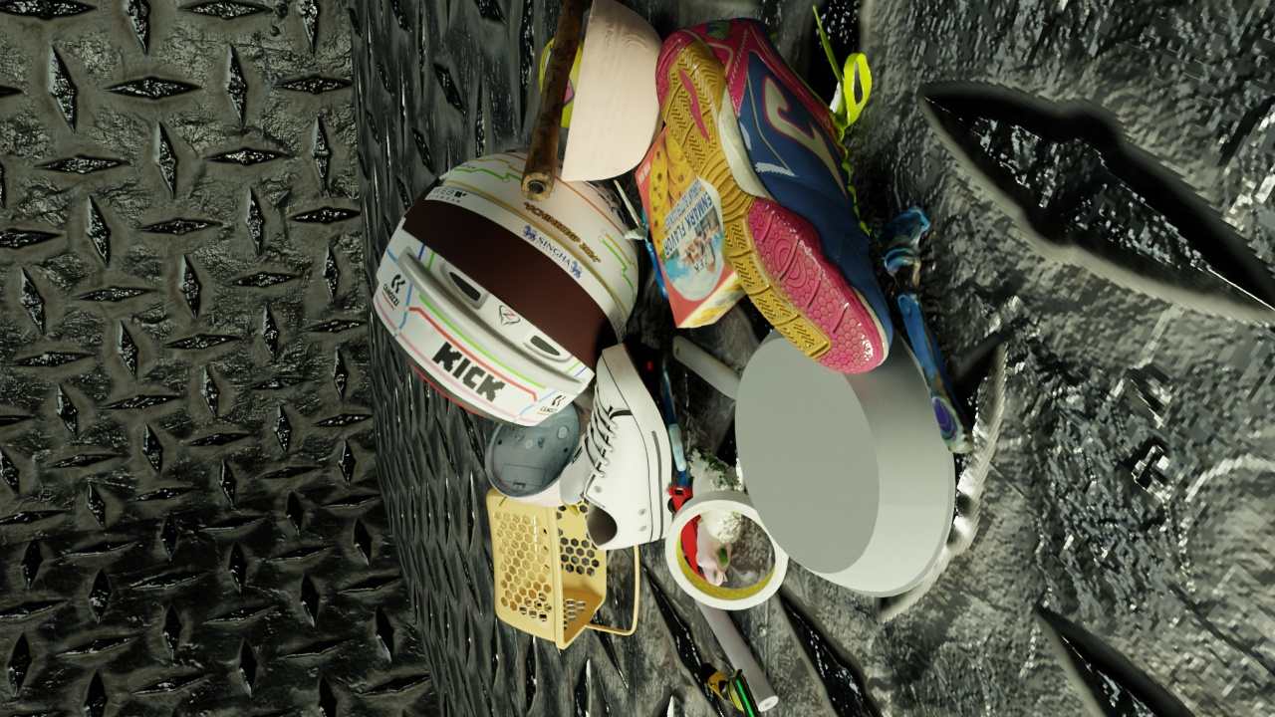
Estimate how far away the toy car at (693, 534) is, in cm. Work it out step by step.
Edge pixels: (667, 490), (724, 582)
True span across the line of sight ≈ 9.7 cm
Span in pixels = sqrt((724 - 667)^2 + (582 - 490)^2) = 108 px
Focal length ≈ 910 px
Depth = focal length * true span / span in pixels = 910 * 9.7 / 108 = 81.7 cm
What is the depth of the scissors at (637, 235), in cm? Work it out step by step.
Edge pixels: (625, 191), (663, 296)
True span across the line of sight ≈ 9.4 cm
Span in pixels = sqrt((663 - 625)^2 + (296 - 191)^2) = 112 px
Depth = focal length * true span / span in pixels = 910 * 9.4 / 112 = 76.4 cm
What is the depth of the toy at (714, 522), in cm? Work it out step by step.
Edge pixels: (710, 454), (721, 586)
True span across the line of sight ≈ 10.9 cm
Span in pixels = sqrt((721 - 710)^2 + (586 - 454)^2) = 132 px
Depth = focal length * true span / span in pixels = 910 * 10.9 / 132 = 75.1 cm
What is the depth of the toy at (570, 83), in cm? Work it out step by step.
Edge pixels: (580, 39), (566, 129)
True span across the line of sight ≈ 9.3 cm
Span in pixels = sqrt((580 - 566)^2 + (129 - 39)^2) = 91 px
Depth = focal length * true span / span in pixels = 910 * 9.3 / 91 = 93.0 cm
